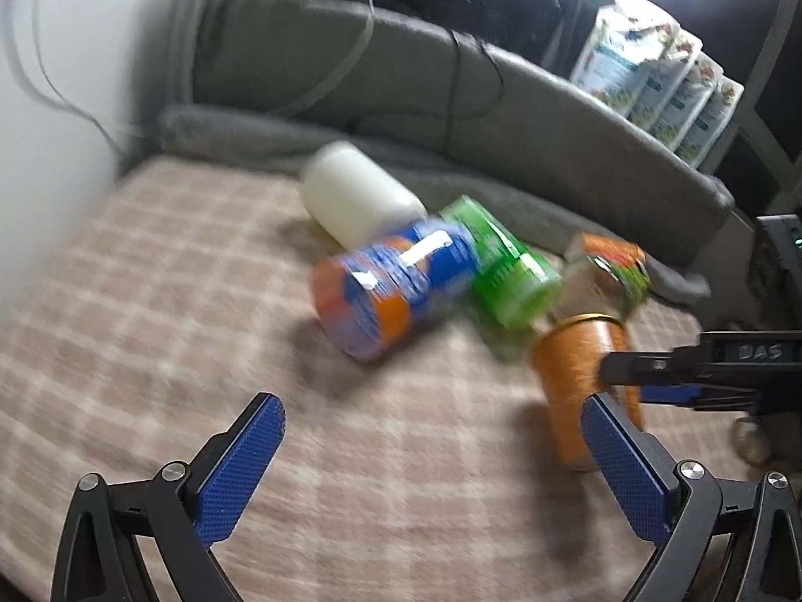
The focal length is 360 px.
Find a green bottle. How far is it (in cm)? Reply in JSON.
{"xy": [518, 285], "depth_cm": 26.8}
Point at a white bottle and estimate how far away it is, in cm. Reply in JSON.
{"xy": [351, 196], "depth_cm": 26.1}
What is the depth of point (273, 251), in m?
0.27
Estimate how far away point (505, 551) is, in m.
0.16
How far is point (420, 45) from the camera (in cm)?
31.1
